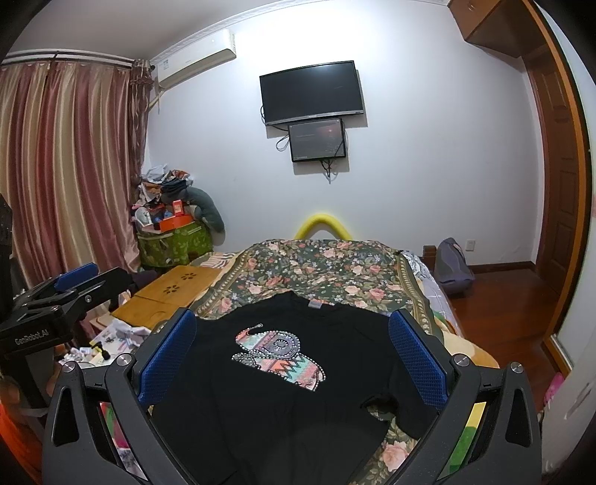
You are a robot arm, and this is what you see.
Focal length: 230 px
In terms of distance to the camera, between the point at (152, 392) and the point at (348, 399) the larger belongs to the point at (348, 399).
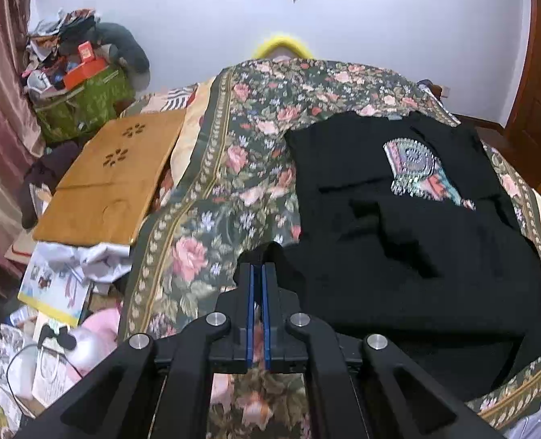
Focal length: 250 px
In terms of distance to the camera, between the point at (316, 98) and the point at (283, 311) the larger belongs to the point at (316, 98).
